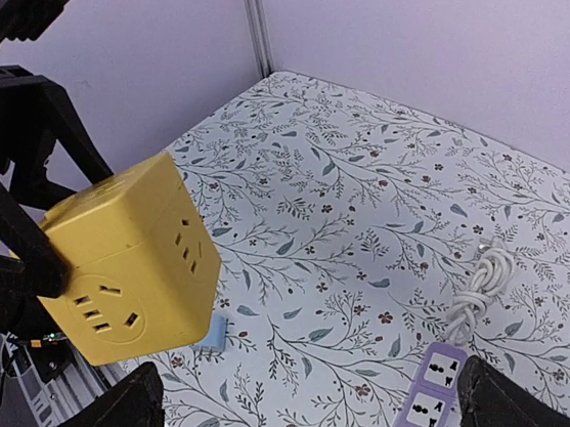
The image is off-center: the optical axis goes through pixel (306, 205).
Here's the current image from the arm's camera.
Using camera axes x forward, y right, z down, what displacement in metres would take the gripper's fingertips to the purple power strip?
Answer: (0.205, 0.115, 0.170)
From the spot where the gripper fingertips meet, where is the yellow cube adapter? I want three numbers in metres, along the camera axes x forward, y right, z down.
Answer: (0.002, -0.052, -0.042)
